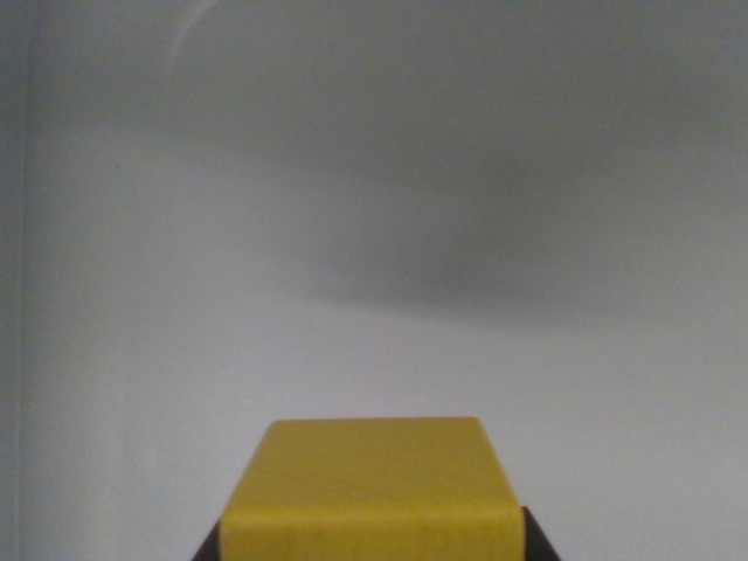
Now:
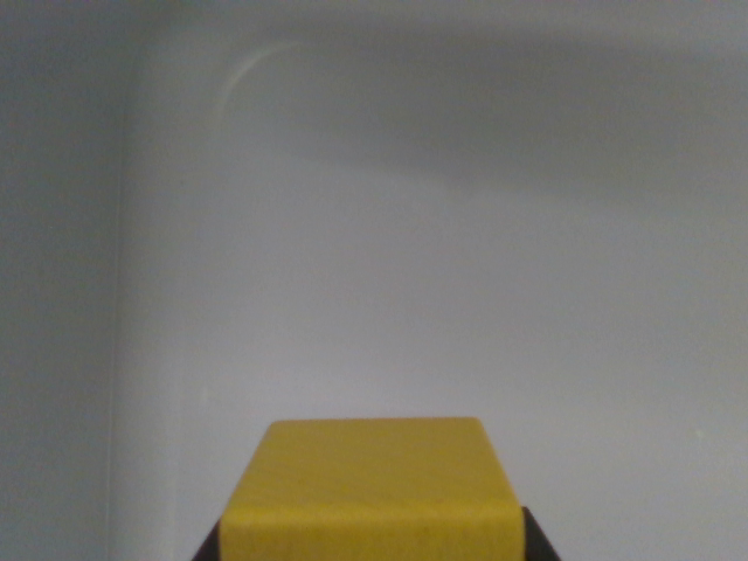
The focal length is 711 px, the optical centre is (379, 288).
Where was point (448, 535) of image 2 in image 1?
moved
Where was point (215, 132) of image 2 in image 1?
[163, 94]
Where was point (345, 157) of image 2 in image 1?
[344, 129]
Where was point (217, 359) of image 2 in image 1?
[168, 407]
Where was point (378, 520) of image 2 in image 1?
moved
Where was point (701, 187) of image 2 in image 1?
out of view
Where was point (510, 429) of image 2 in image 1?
[567, 502]
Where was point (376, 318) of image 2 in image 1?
[387, 351]
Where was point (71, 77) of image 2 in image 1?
out of view
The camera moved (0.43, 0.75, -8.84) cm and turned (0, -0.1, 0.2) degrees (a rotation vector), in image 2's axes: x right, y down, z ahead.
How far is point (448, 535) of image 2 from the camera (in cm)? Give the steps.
Match in image 1: it moved, so can't triangulate
Depth ≈ 10.1 cm
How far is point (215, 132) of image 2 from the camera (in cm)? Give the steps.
Match in image 1: (163, 94)
Lens distortion: small
Corrected for the turn = (163, 94) rotated by (0, 0.1, -0.2) degrees = (164, 95)
Parallax in x = 164 − 215 = -51 px
Pixels from centre = 164 − 379 = -215 px
Depth = (focal length × move right − pixels from centre × move ahead) ÷ parallax = (711 × 0.43 − (-215) × (-8.84)) ÷ (-51) = (305.73 − 1900.6) ÷ (-51) = -1594.87 ÷ (-51) = 31.3 cm
